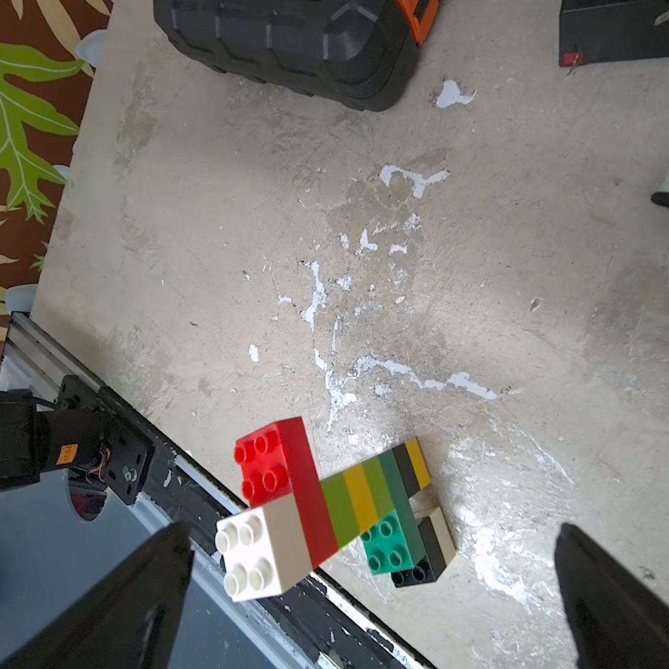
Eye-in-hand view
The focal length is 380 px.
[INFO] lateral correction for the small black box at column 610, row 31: Right.
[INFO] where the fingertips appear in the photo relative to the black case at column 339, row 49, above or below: Below.
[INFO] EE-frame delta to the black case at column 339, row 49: Left by 2.0 centimetres, up by 13.6 centimetres, forward by 25.3 centimetres.
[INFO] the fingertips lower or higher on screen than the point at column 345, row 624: Higher.
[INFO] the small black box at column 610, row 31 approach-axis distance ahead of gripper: 21.5 centimetres.
